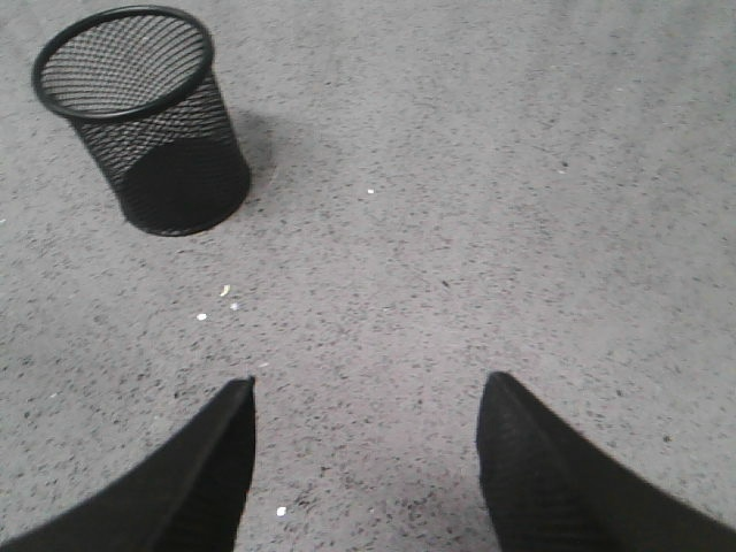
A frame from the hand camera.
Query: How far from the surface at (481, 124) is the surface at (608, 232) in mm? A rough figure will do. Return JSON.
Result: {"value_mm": 113}
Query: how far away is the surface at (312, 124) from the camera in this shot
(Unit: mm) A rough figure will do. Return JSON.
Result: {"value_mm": 388}
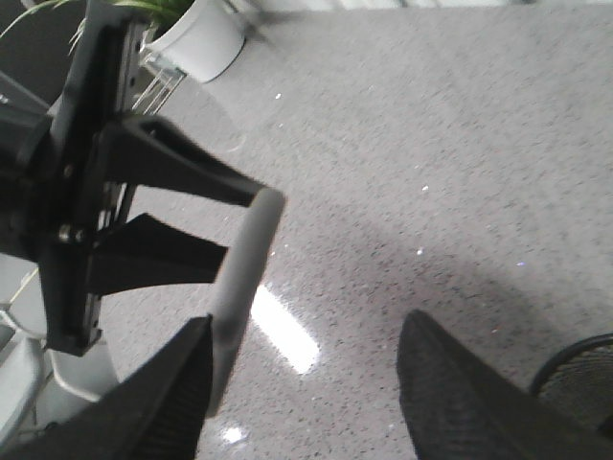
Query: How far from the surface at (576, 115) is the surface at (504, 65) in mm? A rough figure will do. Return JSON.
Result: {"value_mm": 110}
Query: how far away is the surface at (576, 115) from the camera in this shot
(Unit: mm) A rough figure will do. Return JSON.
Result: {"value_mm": 388}
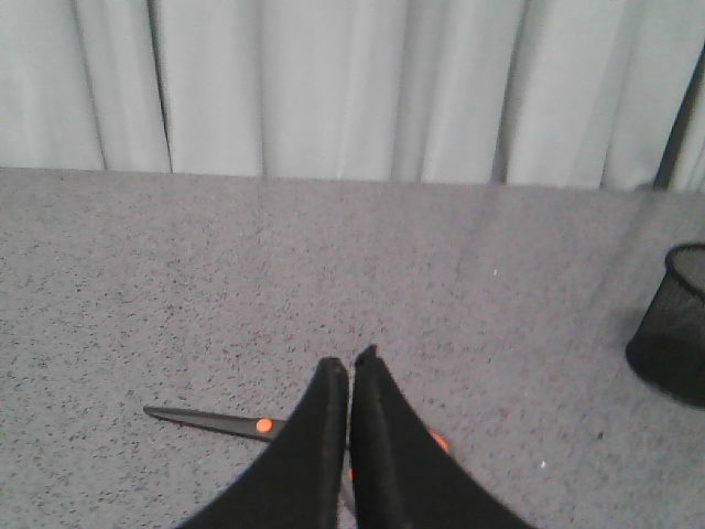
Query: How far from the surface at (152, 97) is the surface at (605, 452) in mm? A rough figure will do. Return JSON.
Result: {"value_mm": 532}
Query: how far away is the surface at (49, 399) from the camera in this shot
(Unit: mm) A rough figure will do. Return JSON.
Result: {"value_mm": 362}
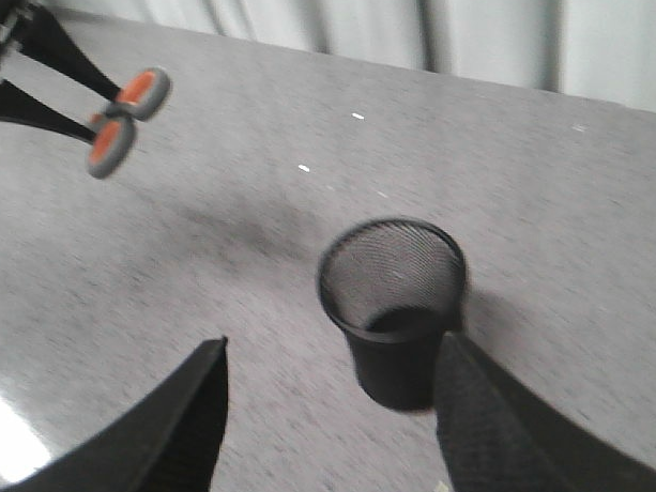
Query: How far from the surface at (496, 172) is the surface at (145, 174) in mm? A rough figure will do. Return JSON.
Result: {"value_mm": 380}
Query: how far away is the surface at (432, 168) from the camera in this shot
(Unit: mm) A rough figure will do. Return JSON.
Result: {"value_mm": 496}
